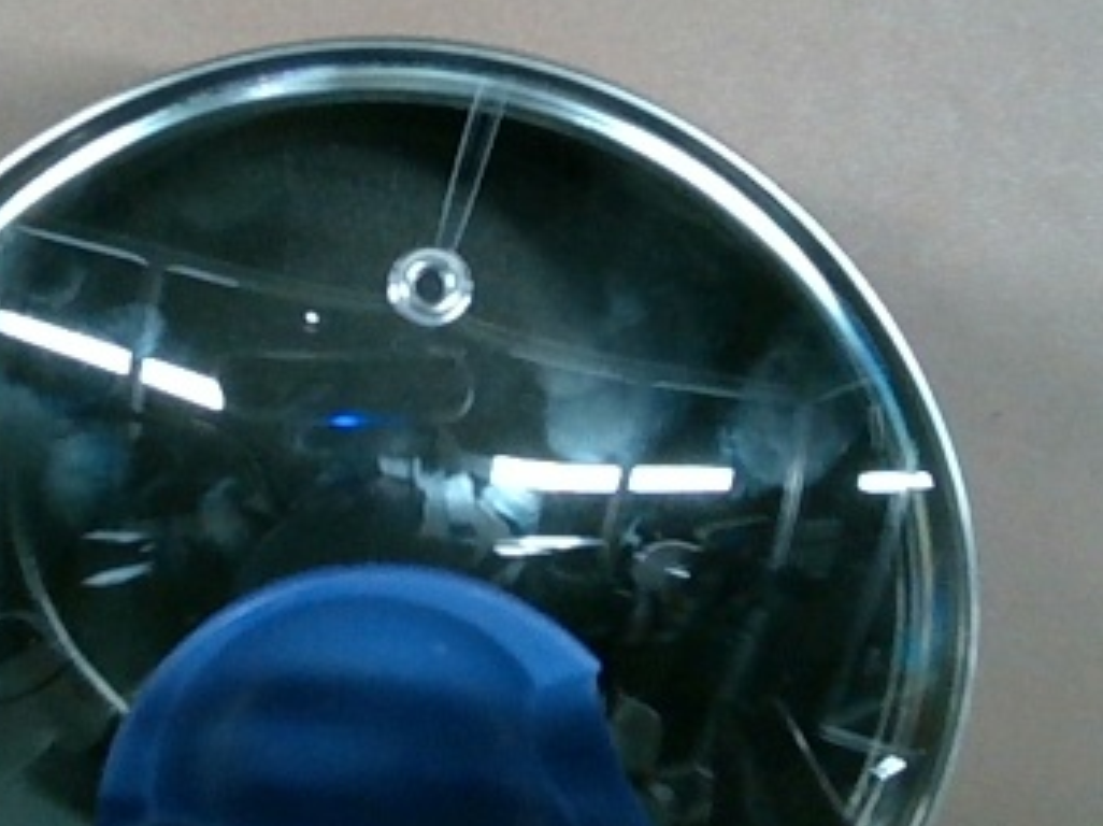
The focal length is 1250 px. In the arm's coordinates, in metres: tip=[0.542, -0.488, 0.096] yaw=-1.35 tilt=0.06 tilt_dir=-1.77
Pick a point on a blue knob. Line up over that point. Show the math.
Blue knob: at (369, 814)
Where the gripper would land: (347, 767)
Gap right in the picture: about 0.003 m
Gap up in the picture: about 0.010 m (measured in the arm's xy plane; from this camera angle, the point appears below the landing spot)
Picture right, in the arm's axes = (cos(yaw), sin(yaw)) = (cos(-1.35), sin(-1.35)) = (0.219, -0.976)
Picture up, in the arm's axes = (-sin(yaw), cos(yaw)) = (0.976, 0.219)
Move = gap right * picture right + gap up * picture up = 0.003 * (0.219, -0.976) + 0.010 * (0.976, 0.219) = (0.010, -0.001) m
Goal = tip + move = (0.542, -0.488) + (0.010, -0.001) = (0.552, -0.489) m
Length of the move = sqrt(0.010^2 + (-0.001)^2) = 0.010 m
Already lined up (within 0.02 m)? 0.010 < 0.02, so yes
